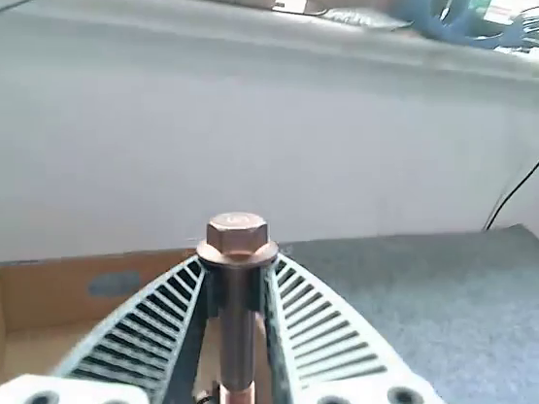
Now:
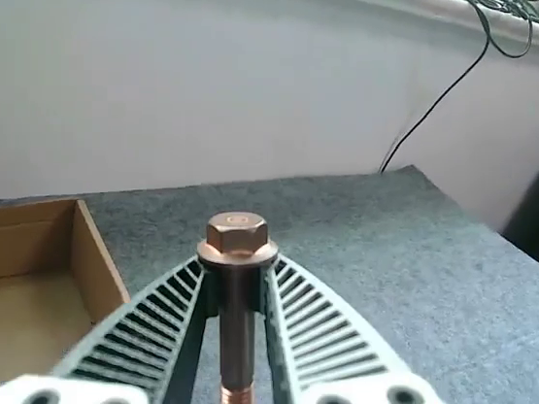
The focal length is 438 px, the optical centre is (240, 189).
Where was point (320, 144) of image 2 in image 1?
[421, 201]
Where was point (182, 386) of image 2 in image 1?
on the gripper
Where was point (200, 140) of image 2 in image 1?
[308, 197]
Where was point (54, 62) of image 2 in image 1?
[197, 136]
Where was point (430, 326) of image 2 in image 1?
out of view
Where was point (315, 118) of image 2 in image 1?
[415, 177]
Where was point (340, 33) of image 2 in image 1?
[438, 100]
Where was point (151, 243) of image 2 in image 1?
hidden
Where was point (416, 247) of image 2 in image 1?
[527, 305]
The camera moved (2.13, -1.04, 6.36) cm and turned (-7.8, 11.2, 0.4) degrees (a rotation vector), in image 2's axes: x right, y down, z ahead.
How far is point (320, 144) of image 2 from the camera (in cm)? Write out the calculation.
Match in image 1: (421, 201)
Lens distortion: small
With the camera's turn undone = (421, 201) rotated by (7.8, -11.2, -0.4) degrees = (328, 141)
Shift in x = 328 - 320 = 8 px, too small to triangulate
Depth ≈ 60.8 cm
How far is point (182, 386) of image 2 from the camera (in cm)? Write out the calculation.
Match in image 1: it moves with the camera, so can't triangulate
Depth ≈ 9.0 cm
